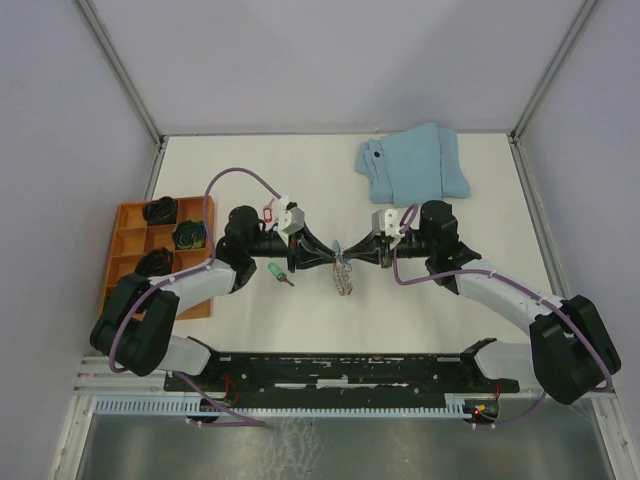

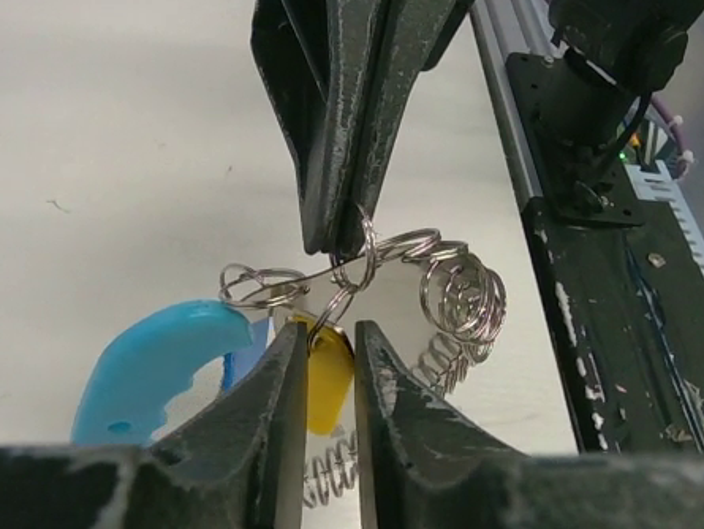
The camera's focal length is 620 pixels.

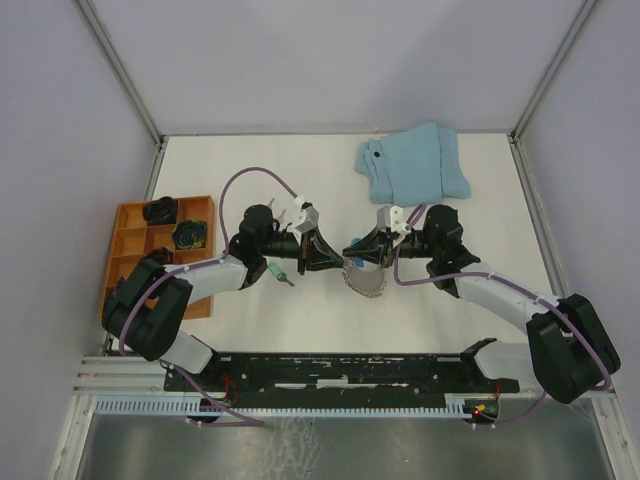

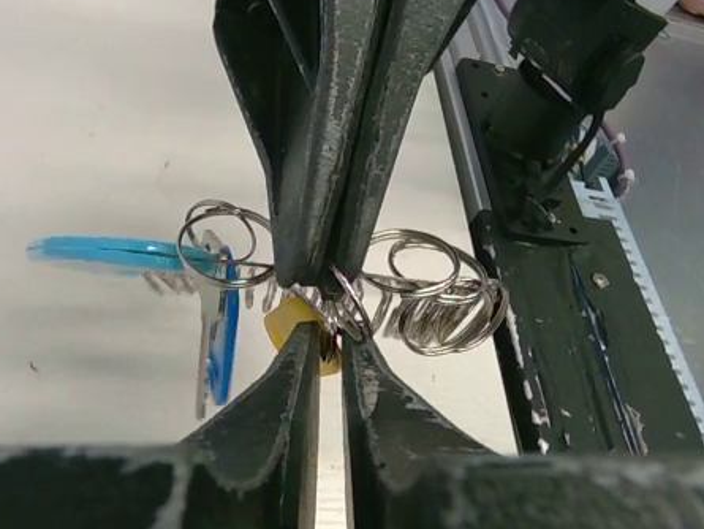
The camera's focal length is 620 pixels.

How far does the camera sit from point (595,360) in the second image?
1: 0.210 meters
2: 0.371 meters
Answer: 2
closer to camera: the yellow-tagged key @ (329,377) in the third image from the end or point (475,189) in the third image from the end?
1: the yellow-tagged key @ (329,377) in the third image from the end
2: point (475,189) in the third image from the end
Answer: 1
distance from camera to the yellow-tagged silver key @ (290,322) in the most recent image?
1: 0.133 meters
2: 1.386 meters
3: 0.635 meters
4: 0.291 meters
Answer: 1
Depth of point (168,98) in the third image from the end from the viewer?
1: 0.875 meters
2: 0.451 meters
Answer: 2
